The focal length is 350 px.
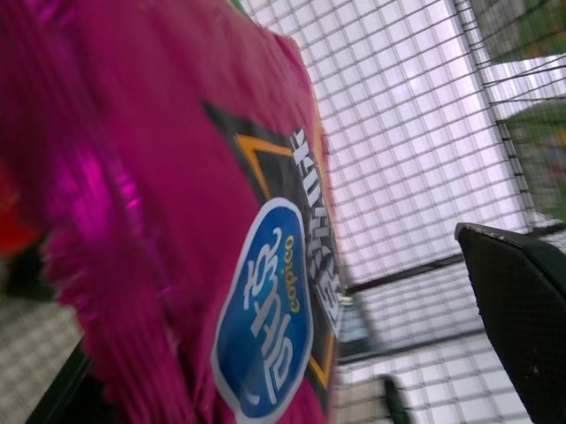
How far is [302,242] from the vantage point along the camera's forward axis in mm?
121

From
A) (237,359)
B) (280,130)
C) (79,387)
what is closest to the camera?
(79,387)

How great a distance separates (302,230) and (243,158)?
0.138ft

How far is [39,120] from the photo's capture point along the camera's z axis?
5.4 centimetres

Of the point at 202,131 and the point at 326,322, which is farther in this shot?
the point at 326,322

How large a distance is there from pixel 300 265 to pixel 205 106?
6.1 cm

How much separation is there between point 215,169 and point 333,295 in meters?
0.091

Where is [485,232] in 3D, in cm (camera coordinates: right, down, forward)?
(5.1, 0.5, 8.6)

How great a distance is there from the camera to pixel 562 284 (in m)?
0.063

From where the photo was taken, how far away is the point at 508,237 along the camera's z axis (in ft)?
0.261

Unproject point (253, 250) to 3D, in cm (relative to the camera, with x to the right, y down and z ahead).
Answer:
(-0.6, 1.0, 8.8)

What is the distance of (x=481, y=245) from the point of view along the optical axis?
0.087 metres

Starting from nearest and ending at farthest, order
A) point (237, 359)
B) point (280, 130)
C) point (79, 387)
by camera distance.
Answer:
point (79, 387), point (237, 359), point (280, 130)

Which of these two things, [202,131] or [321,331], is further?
[321,331]

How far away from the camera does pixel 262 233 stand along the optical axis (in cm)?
9.3

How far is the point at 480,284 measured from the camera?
0.289 ft

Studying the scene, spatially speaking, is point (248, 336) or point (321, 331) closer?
point (248, 336)

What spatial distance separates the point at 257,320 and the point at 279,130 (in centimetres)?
6.0

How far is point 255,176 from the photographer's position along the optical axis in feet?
0.304

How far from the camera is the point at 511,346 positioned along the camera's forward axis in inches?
2.92

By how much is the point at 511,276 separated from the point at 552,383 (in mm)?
21

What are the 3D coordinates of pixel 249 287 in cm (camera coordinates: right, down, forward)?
(-0.7, 1.9, 8.6)

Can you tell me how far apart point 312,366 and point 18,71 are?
0.107m
